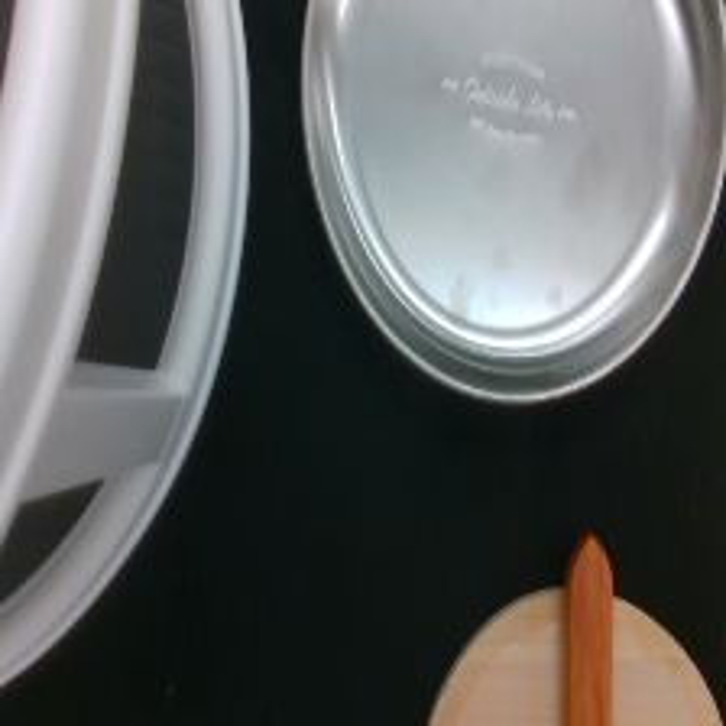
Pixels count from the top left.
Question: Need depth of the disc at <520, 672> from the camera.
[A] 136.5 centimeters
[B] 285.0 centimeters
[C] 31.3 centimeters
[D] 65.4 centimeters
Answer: [C] 31.3 centimeters

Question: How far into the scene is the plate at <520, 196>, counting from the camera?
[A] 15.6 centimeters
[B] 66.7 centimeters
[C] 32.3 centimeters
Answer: [C] 32.3 centimeters

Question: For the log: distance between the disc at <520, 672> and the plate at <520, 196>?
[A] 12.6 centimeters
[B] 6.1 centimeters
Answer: [A] 12.6 centimeters

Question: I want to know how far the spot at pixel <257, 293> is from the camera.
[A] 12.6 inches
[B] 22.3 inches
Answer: [A] 12.6 inches

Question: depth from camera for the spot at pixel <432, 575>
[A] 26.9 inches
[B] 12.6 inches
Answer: [B] 12.6 inches

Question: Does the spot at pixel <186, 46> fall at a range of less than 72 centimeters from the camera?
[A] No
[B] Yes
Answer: [B] Yes

